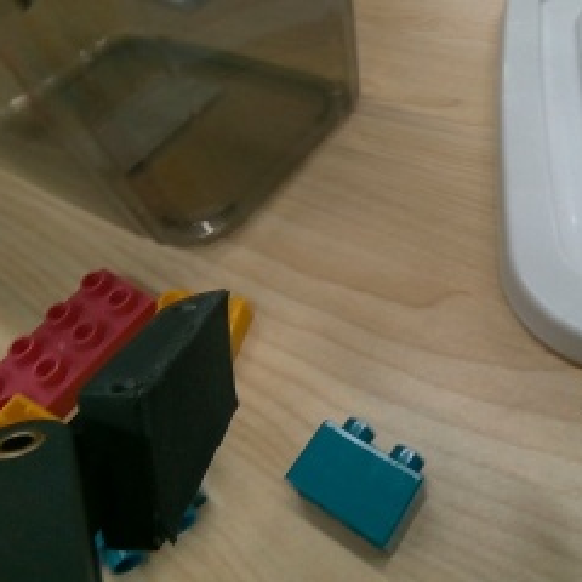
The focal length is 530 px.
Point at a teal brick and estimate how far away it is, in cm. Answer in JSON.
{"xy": [357, 481], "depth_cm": 13.3}
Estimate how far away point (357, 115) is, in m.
0.249
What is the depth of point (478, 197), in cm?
20.6
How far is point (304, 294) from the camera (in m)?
0.191
